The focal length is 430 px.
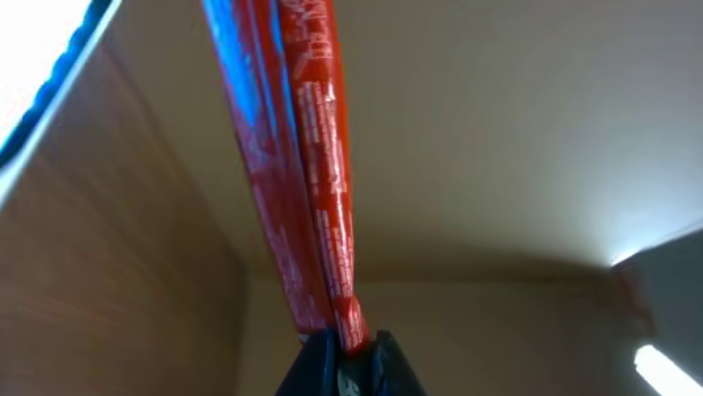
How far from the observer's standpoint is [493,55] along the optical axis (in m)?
0.304

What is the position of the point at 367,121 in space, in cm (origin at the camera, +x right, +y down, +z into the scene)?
(1.4, -6.8, 38.0)

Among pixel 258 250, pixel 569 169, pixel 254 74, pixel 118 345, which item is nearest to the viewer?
pixel 254 74

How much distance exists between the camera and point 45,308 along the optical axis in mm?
239

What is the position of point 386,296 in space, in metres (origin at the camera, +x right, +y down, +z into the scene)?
(0.069, 0.192, 0.834)

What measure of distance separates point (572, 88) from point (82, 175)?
0.365m

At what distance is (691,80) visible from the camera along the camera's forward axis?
0.333 m

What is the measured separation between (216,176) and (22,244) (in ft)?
0.916

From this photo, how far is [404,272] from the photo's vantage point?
30.16 inches

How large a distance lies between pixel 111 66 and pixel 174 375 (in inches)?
12.43

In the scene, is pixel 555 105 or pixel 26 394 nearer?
pixel 26 394

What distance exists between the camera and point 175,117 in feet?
1.274

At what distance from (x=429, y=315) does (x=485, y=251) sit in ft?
0.692

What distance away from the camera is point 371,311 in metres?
0.825

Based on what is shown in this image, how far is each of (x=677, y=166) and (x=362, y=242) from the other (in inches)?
15.57

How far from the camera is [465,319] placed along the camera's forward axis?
81.7 cm

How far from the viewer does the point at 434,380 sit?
76.8cm

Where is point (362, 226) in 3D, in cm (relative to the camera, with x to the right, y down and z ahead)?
(1.4, 3.9, 57.5)

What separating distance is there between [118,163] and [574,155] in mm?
422

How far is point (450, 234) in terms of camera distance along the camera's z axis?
24.04 inches

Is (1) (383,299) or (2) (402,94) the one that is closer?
(2) (402,94)

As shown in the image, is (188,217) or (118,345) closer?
(118,345)

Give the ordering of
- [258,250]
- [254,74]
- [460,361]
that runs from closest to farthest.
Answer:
1. [254,74]
2. [258,250]
3. [460,361]
